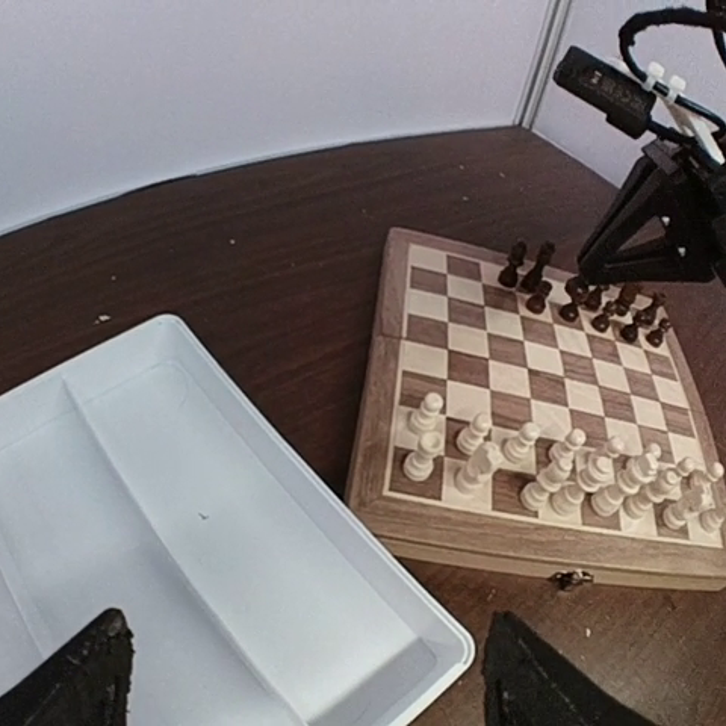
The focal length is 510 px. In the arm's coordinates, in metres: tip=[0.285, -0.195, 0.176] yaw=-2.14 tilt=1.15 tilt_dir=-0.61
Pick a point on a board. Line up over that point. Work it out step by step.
Board: at (457, 336)
Where the gripper would land: (278, 705)
Error right in the image: about 0.119 m
Error up in the image: about 0.235 m
Image right, in the arm's axes = (cos(yaw), sin(yaw)) = (cos(-2.14), sin(-2.14)) = (-0.539, -0.842)
Image up, in the arm's axes = (-sin(yaw), cos(yaw)) = (0.842, -0.539)
Move = error right * image right + error up * image up = 0.119 * (-0.539, -0.842) + 0.235 * (0.842, -0.539) = (0.134, -0.227) m
Goal = tip + move = (0.285, -0.195) + (0.134, -0.227) = (0.419, -0.422) m
Distance to move = sqrt(0.134^2 + (-0.227)^2) = 0.264 m
Lined up already (within 0.02 m)? 0.264 >= 0.02, so no
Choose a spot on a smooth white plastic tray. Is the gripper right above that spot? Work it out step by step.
Smooth white plastic tray: at (127, 480)
Where the gripper would land: (278, 705)
Error right in the image: about -0.094 m
Error up in the image: about 0.120 m
Image right, in the arm's axes = (cos(yaw), sin(yaw)) = (cos(-2.14), sin(-2.14)) = (-0.539, -0.842)
Image up, in the arm's axes = (-sin(yaw), cos(yaw)) = (0.842, -0.539)
Move = error right * image right + error up * image up = -0.094 * (-0.539, -0.842) + 0.120 * (0.842, -0.539) = (0.152, 0.014) m
Goal = tip + move = (0.285, -0.195) + (0.152, 0.014) = (0.437, -0.181) m
Distance to move = sqrt(0.152^2 + 0.014^2) = 0.153 m
Lined up (within 0.02 m)? 0.153 >= 0.02, so no
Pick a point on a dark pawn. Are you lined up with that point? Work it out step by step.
Dark pawn: at (537, 301)
Where the gripper would land: (278, 705)
Error right in the image: about 0.196 m
Error up in the image: about 0.276 m
Image right, in the arm's axes = (cos(yaw), sin(yaw)) = (cos(-2.14), sin(-2.14)) = (-0.539, -0.842)
Image up, in the arm's axes = (-sin(yaw), cos(yaw)) = (0.842, -0.539)
Move = error right * image right + error up * image up = 0.196 * (-0.539, -0.842) + 0.276 * (0.842, -0.539) = (0.127, -0.314) m
Goal = tip + move = (0.285, -0.195) + (0.127, -0.314) = (0.412, -0.509) m
Distance to move = sqrt(0.127^2 + (-0.314)^2) = 0.339 m
Lined up (within 0.02 m)? 0.339 >= 0.02, so no
